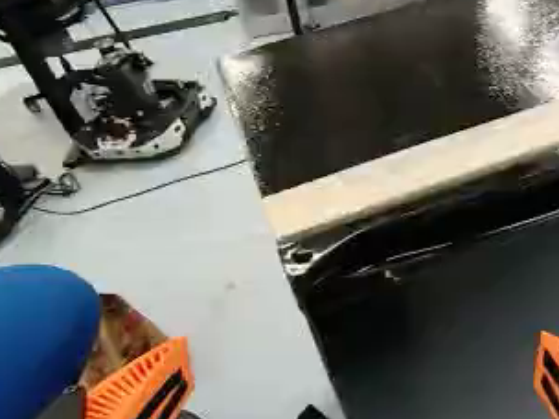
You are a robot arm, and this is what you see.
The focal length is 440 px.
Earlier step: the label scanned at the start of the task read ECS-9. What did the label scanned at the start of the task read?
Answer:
The label read ECS-9.
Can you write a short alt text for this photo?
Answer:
A gripper with orange fingers over a pale floor, beside a glossy black surface with a pale strip across it.
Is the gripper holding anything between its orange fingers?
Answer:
No, nothing can be seen held between the orange fingers.
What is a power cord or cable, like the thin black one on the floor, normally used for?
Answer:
It is normally used to carry electricity or signals to a device.
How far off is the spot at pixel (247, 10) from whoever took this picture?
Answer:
3287 millimeters.
